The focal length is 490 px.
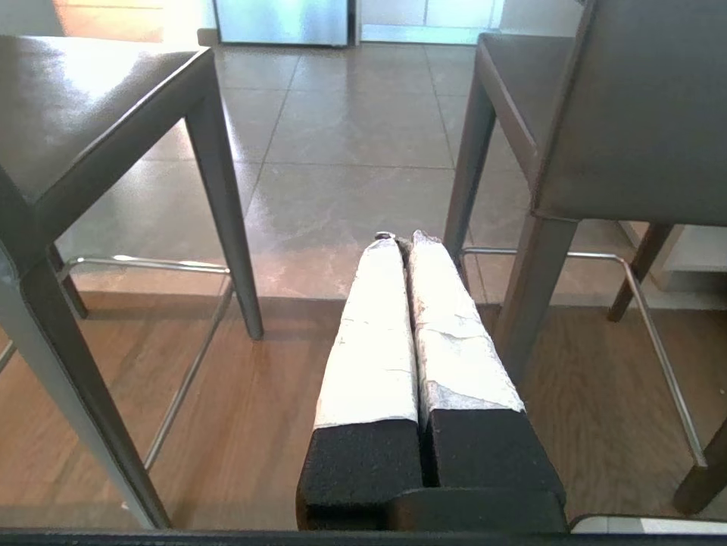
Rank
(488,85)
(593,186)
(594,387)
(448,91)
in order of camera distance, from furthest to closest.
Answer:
(448,91) → (594,387) → (488,85) → (593,186)

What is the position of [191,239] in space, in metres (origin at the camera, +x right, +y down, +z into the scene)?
(-0.431, -0.084, 1.240)

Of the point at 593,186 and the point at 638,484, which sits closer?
the point at 593,186

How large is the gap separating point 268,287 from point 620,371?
2.471ft

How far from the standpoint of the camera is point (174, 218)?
1305 mm

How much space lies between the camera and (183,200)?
1.366 m

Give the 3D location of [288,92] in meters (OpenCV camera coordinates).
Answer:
(-0.290, -0.708, 1.945)

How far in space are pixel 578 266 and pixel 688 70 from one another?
0.893 m

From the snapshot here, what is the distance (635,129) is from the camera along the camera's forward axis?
1.237 ft

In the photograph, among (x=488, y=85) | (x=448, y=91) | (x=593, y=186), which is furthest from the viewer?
(x=448, y=91)

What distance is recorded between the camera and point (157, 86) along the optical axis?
0.536m

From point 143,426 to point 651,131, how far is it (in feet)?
2.804

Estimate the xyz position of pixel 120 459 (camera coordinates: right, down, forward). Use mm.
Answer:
(-271, 209, 540)

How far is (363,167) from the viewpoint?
1523 mm

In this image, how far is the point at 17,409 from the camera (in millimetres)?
866

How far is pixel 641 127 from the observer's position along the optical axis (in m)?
0.376

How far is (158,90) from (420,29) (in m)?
2.151

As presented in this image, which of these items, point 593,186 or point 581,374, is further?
point 581,374

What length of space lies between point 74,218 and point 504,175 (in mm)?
1308

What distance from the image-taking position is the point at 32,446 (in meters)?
0.814

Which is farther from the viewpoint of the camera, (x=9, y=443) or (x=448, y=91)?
(x=448, y=91)

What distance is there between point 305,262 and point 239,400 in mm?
401

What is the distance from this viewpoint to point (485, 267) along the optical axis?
118.4 cm
